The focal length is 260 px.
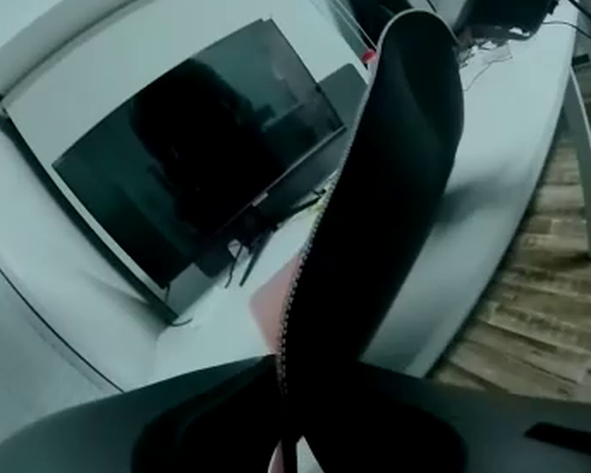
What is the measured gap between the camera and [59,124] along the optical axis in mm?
644

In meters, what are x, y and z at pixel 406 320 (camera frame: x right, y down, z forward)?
(0.097, 0.074, 0.212)

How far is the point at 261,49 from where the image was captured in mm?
543

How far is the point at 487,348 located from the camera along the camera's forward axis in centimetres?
14.9

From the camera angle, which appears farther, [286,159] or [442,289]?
[286,159]

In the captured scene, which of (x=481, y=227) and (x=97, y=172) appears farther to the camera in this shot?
(x=97, y=172)

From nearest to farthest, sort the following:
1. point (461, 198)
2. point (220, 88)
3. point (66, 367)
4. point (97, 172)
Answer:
point (461, 198)
point (66, 367)
point (97, 172)
point (220, 88)

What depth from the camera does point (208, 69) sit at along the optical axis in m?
0.51

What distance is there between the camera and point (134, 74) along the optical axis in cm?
72.1

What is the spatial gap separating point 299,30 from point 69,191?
1.10 m

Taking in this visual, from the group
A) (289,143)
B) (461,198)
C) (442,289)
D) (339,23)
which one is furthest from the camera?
(339,23)

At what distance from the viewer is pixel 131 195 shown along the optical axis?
492 millimetres

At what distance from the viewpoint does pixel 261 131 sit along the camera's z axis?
582 mm

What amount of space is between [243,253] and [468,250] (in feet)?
1.88

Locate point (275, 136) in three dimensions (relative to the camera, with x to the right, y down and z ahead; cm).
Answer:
(-4.8, -24.1, 59.7)

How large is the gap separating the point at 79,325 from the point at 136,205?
0.936ft

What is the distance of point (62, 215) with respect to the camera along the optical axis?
721 mm

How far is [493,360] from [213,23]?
1208mm

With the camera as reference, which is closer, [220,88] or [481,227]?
[481,227]

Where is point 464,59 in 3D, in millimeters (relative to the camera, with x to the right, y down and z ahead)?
(746, -770, 877)

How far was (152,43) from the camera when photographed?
28.63 inches

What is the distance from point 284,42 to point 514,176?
0.60m

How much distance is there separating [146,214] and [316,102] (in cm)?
49.6
